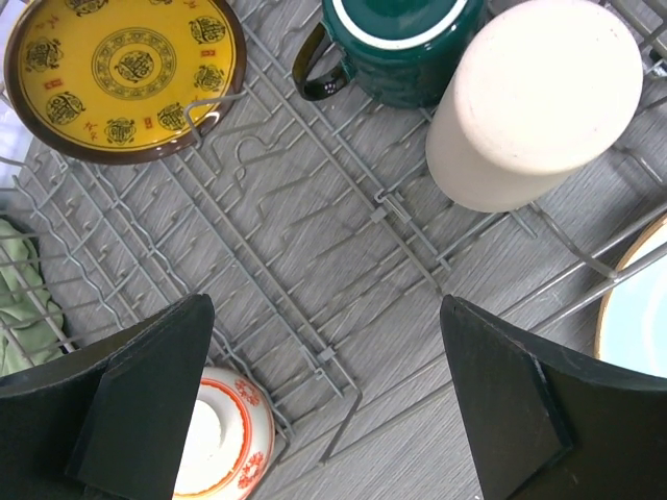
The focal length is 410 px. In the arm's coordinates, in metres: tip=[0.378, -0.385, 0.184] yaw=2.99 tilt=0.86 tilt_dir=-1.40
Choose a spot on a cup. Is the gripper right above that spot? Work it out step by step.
Cup: pixel (543, 94)
Spot straight below the gripper: (404, 261)
Gap right in the picture ~ 0.073 m
Gap up in the picture ~ 0.073 m
Picture right, in the arm's axes = (cos(yaw), sin(yaw)) = (cos(2.99), sin(2.99)) = (-0.989, 0.151)
Picture up, in the arm's axes = (-sin(yaw), cos(yaw)) = (-0.151, -0.989)
Move = gap right * picture right + gap up * picture up = 0.073 * (-0.989, 0.151) + 0.073 * (-0.151, -0.989) = (-0.083, -0.061) m
Goal = tip + move = (0.378, -0.385) + (-0.083, -0.061) = (0.295, -0.446) m
Distance to move = sqrt((-0.083)**2 + (-0.061)**2) = 0.103 m
Lined up (within 0.02 m)? 0.103 >= 0.02, so no
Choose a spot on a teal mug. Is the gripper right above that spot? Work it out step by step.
Teal mug: pixel (401, 46)
Spot straight below the gripper: (404, 261)
Gap right in the picture ~ 0.015 m
Gap up in the picture ~ 0.113 m
Picture right, in the arm's axes = (cos(yaw), sin(yaw)) = (cos(2.99), sin(2.99)) = (-0.989, 0.151)
Picture up, in the arm's axes = (-sin(yaw), cos(yaw)) = (-0.151, -0.989)
Move = gap right * picture right + gap up * picture up = 0.015 * (-0.989, 0.151) + 0.113 * (-0.151, -0.989) = (-0.032, -0.109) m
Goal = tip + move = (0.378, -0.385) + (-0.032, -0.109) = (0.346, -0.494) m
Distance to move = sqrt((-0.032)**2 + (-0.109)**2) = 0.114 m
Lined up (within 0.02 m)? 0.114 >= 0.02, so no
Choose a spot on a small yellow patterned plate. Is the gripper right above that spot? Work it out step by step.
Small yellow patterned plate: pixel (105, 73)
Spot straight below the gripper: (404, 261)
Gap right in the picture ~ -0.179 m
Gap up in the picture ~ 0.125 m
Picture right, in the arm's axes = (cos(yaw), sin(yaw)) = (cos(2.99), sin(2.99)) = (-0.989, 0.151)
Picture up, in the arm's axes = (-sin(yaw), cos(yaw)) = (-0.151, -0.989)
Move = gap right * picture right + gap up * picture up = -0.179 * (-0.989, 0.151) + 0.125 * (-0.151, -0.989) = (0.158, -0.151) m
Goal = tip + move = (0.378, -0.385) + (0.158, -0.151) = (0.536, -0.536) m
Distance to move = sqrt(0.158**2 + (-0.151)**2) = 0.219 m
Lined up (within 0.02 m)? 0.219 >= 0.02, so no
